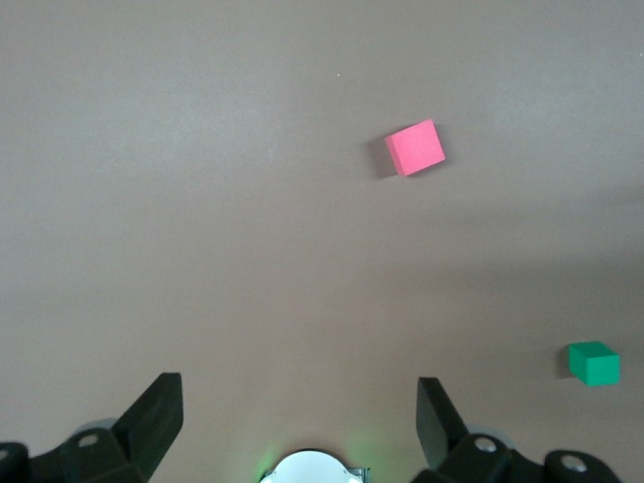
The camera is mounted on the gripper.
Of pixel column 545, row 89 and pixel column 126, row 419, the one with the larger depth is pixel column 545, row 89.
The 3D distance between pixel column 497, row 207 and pixel column 126, row 419 comes to 24.1 inches.
The actual distance between pixel column 521, row 107 and pixel column 24, row 439 is close to 40.3 inches.
Depth-wise, pixel column 24, row 439 exceeds pixel column 15, row 114 by 4.5 inches.
